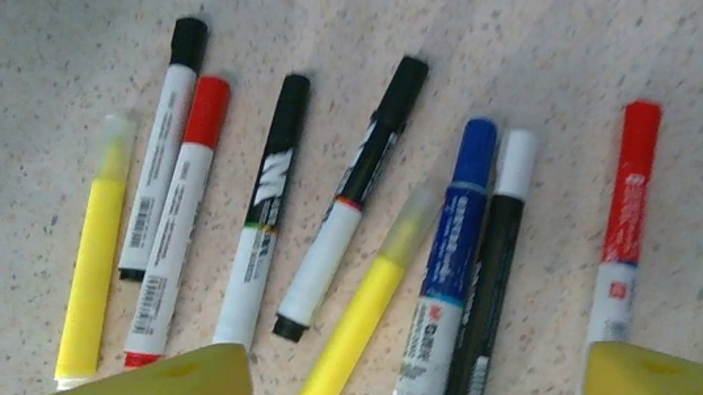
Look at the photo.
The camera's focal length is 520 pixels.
### A cursor meant for the white plastic cap @ (521,143) was placed on the red cap @ (213,93) by mistake. Which direction, as seen in this photo, corrects it: left or right?
right

### If the arm slides the blue plastic cap @ (478,146) to the right in the image, does that move it away from or toward the red cap @ (213,93)?
away from

### Which half of the frame is the worse place to drop a tool that must not touch the white plastic cap @ (521,143), left or right?
right

